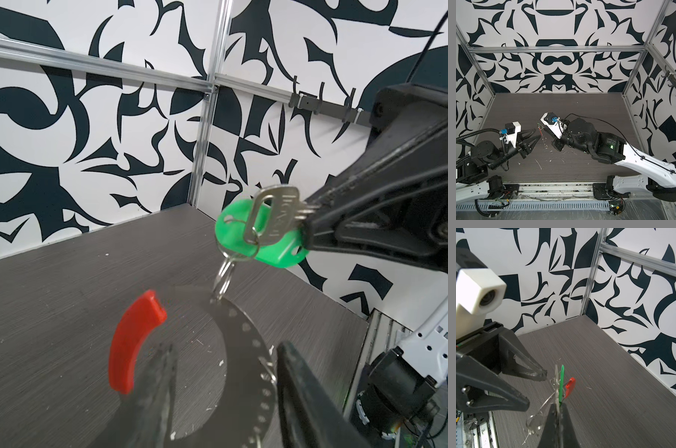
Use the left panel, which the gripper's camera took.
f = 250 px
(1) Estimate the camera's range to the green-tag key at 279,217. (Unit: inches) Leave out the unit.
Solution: 3.8
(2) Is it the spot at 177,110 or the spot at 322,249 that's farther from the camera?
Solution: spot at 177,110
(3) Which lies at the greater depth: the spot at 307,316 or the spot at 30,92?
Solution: spot at 307,316
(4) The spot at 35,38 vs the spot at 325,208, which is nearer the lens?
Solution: spot at 325,208
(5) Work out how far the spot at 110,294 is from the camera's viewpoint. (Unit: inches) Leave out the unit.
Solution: 22.1
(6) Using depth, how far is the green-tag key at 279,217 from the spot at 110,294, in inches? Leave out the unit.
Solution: 22.0
